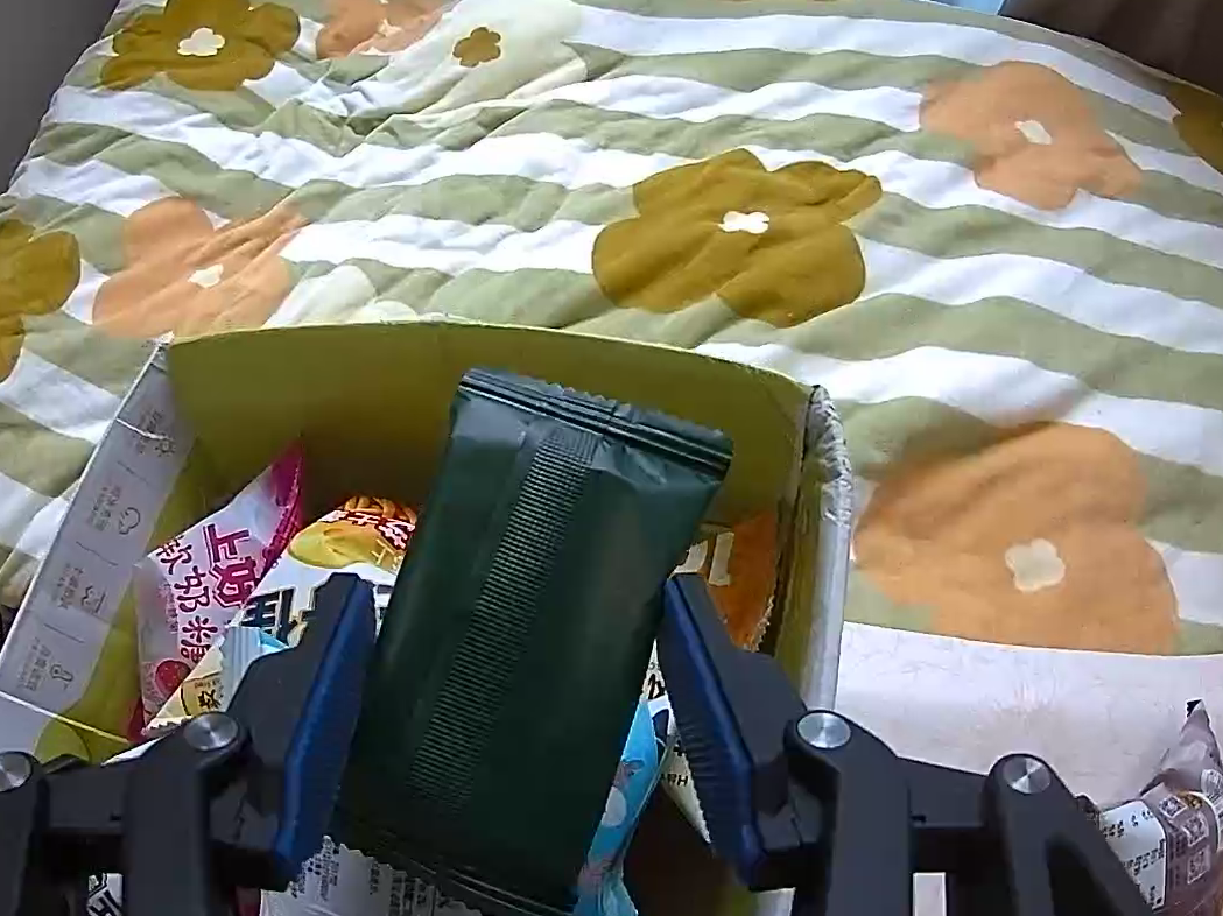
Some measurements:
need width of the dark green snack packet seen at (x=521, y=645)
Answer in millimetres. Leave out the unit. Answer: 45
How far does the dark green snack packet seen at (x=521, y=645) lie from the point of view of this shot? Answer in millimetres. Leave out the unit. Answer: 115
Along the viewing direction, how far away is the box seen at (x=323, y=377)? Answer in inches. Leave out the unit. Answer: 9.8
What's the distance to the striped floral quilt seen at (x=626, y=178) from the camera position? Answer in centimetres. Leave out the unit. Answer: 70.3
